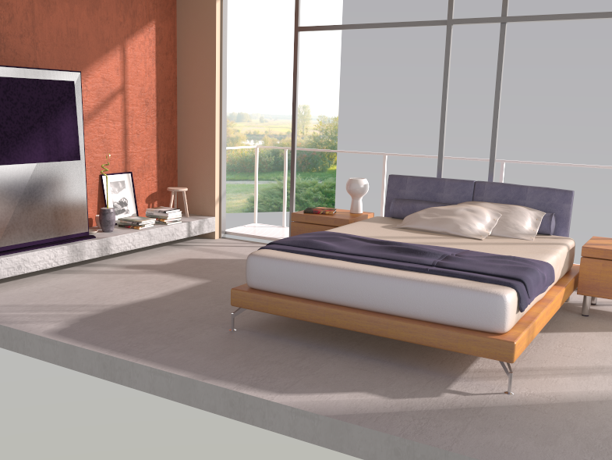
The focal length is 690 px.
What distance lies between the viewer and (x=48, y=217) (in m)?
6.22

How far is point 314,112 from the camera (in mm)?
26362

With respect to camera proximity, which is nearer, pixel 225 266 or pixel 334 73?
pixel 225 266

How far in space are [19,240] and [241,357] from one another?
2719 millimetres

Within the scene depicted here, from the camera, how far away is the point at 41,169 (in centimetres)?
613

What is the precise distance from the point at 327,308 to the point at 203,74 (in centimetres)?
445

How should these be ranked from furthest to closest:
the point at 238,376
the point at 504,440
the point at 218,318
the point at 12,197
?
the point at 12,197 → the point at 218,318 → the point at 238,376 → the point at 504,440

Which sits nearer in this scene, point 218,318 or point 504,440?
point 504,440

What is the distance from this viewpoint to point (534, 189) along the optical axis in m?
6.04

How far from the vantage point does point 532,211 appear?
5881 millimetres

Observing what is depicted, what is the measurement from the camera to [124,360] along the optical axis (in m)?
4.26

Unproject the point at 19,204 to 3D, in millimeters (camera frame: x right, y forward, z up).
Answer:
(-2492, 5939, 224)

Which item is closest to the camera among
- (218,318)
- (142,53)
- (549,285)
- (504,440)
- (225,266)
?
(504,440)

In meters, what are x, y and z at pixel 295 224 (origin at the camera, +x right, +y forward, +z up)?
(-0.11, 6.72, 0.05)

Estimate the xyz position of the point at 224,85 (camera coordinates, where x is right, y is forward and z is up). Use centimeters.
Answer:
(-95, 807, 168)

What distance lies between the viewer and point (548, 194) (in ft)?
19.6

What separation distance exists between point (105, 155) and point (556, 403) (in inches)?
208

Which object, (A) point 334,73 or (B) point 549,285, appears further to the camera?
(A) point 334,73

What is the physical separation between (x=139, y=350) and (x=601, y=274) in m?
3.51

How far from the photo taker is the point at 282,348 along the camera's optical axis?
4.56 m

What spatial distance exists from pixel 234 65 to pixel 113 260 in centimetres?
1906

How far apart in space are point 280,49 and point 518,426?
23300 millimetres

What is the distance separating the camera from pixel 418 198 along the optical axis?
21.5 ft
